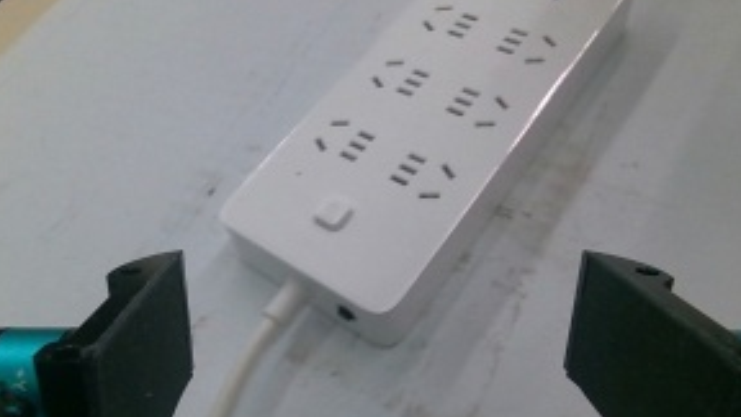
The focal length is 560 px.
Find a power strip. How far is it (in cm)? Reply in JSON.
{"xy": [364, 204], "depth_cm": 21.9}
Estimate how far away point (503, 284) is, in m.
0.224
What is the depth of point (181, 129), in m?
0.302
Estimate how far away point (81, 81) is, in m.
0.339
